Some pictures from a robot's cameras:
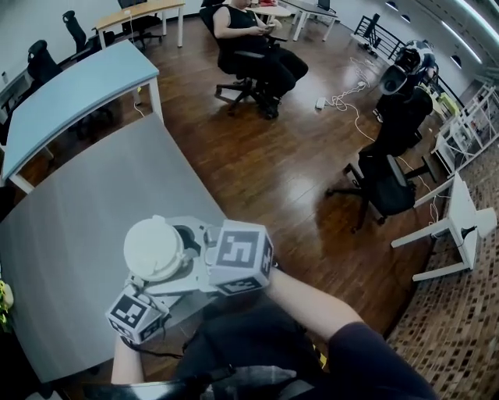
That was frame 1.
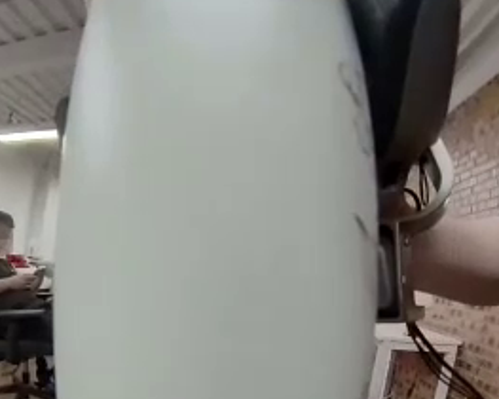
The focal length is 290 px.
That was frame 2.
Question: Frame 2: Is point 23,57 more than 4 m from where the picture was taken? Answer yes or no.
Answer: No

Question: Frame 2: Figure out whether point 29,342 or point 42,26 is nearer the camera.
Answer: Point 29,342

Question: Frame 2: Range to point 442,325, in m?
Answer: ~1.62 m

